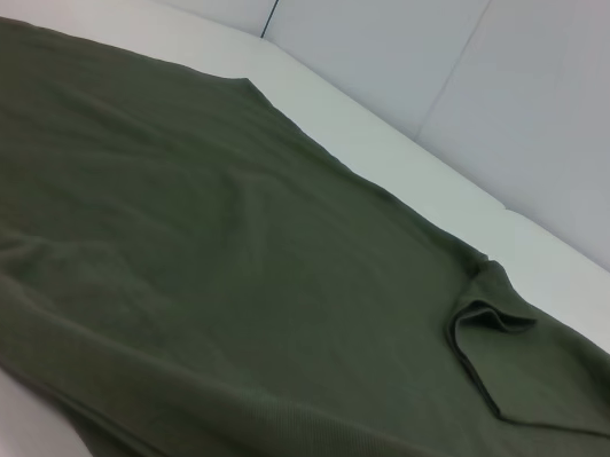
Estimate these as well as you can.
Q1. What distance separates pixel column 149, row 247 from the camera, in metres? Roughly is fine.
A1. I'd say 0.40m.

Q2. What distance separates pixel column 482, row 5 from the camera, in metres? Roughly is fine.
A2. I'd say 1.03m.

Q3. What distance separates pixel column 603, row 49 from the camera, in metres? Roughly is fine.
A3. I'd say 0.91m.

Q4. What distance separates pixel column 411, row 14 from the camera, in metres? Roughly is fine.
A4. I'd say 1.10m.

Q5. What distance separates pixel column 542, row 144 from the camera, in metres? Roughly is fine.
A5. I'd say 0.96m.

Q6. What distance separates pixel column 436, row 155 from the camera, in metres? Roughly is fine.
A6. I'd say 1.07m.

